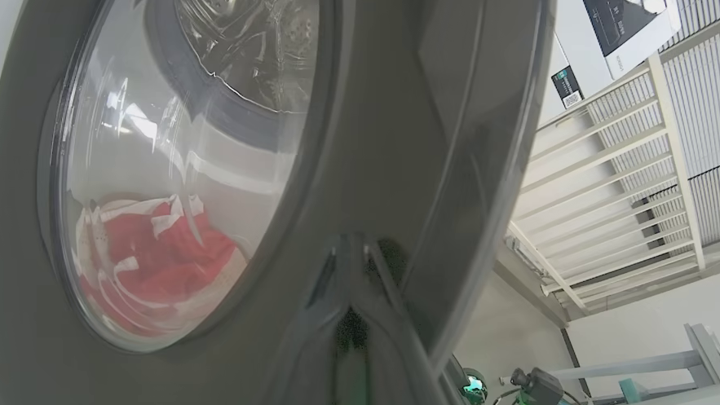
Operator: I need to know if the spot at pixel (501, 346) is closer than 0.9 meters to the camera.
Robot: No.
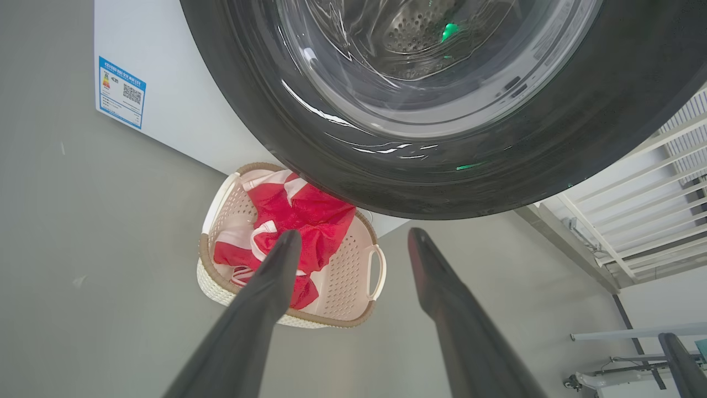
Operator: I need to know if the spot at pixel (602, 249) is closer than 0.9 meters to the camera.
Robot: No.
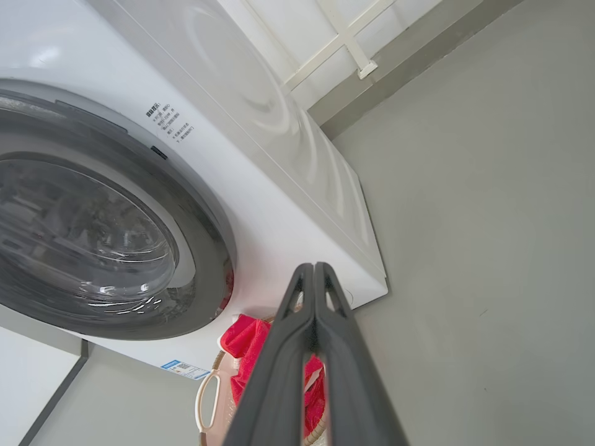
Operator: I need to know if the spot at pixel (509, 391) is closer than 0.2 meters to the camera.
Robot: No.
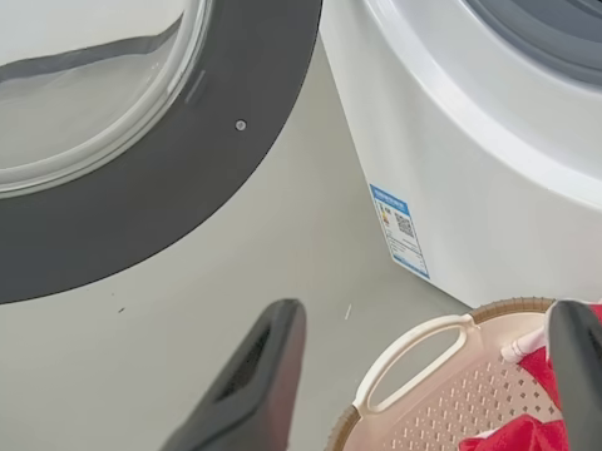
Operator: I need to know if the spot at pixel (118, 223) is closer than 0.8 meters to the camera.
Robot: Yes.
